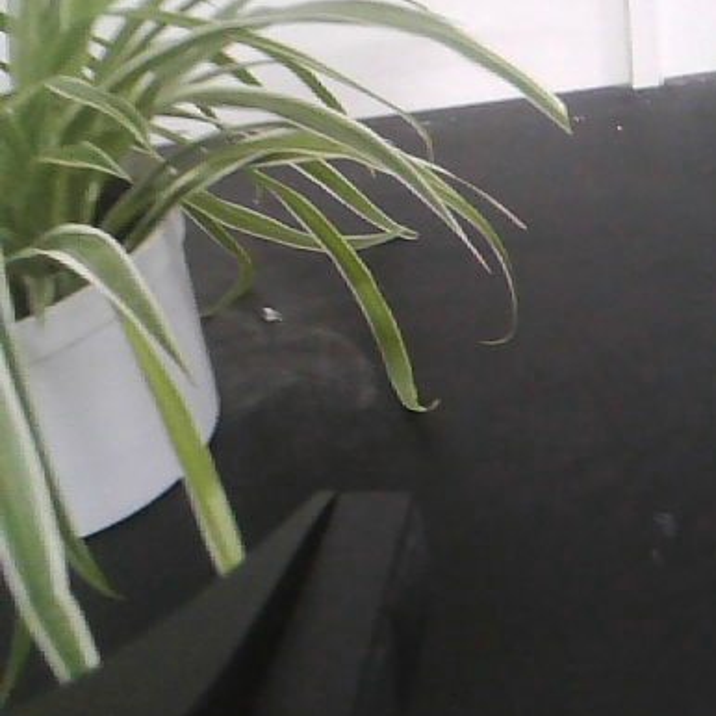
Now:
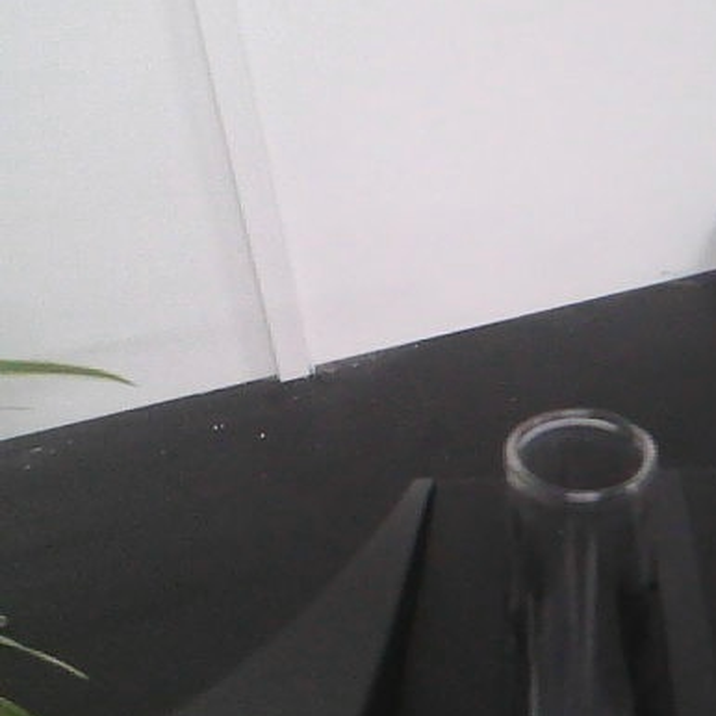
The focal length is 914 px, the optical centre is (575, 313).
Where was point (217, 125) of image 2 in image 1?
out of view
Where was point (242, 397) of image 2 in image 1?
[598, 99]
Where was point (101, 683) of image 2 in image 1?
[493, 289]
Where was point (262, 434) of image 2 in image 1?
[618, 127]
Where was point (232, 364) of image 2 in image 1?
[592, 67]
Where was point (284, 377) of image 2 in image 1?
[636, 85]
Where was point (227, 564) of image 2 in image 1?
[593, 221]
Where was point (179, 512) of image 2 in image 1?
[548, 179]
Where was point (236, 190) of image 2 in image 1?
out of view
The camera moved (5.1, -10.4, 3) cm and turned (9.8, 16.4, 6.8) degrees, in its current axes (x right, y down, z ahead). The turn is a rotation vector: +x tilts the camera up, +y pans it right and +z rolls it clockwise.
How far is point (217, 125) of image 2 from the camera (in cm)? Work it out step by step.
Match in image 1: out of view, so can't triangulate
Estimated depth: about 66.2 cm
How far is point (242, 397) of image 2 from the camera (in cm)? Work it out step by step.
Match in image 1: (598, 99)
Lens distortion: small
Without the rotation = (598, 99) rotated by (-9.8, -16.4, -6.8) degrees = (317, 269)
Parallax in y = 269 - 397 = -128 px
Pixels from centre = 269 - 313 = -44 px
Depth = (focal length * move down - pixels from centre * move ahead) / parallax = (914 * (-10.4) - (-44) * 3) / (-128) = (-9505.6 - (-132)) / (-128) = -9373.6 / (-128) = 73.2 cm
